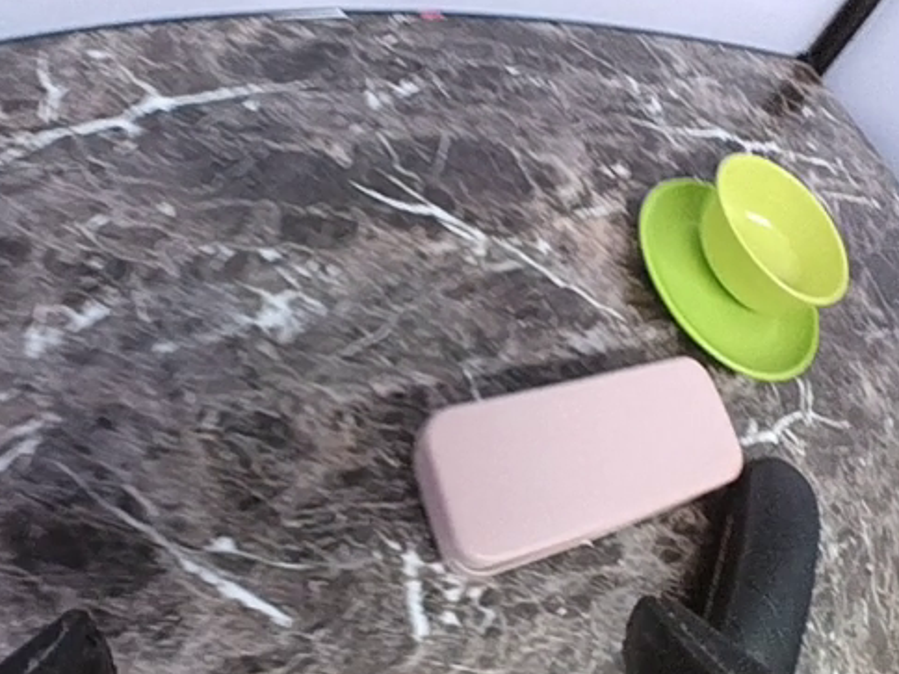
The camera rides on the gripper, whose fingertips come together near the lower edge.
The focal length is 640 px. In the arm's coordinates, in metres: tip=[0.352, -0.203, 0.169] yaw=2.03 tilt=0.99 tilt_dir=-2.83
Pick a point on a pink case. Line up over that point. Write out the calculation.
Pink case: pixel (532, 474)
Going straight down, the gripper lands at: (282, 658)
Error right in the image ≈ 0.097 m
Error up in the image ≈ 0.072 m
Image right, in the arm's axes = (cos(yaw), sin(yaw)) = (cos(2.03), sin(2.03)) = (-0.443, 0.896)
Image up, in the arm's axes = (-sin(yaw), cos(yaw)) = (-0.896, -0.443)
Move = error right × image right + error up × image up = 0.097 × (-0.443, 0.896) + 0.072 × (-0.896, -0.443) = (-0.107, 0.055) m
Goal = tip + move = (0.352, -0.203) + (-0.107, 0.055) = (0.245, -0.148) m
Distance to move = √((-0.107)² + 0.055²) = 0.120 m
Lined up before the move (within 0.02 m)? 0.120 ≥ 0.02, so no
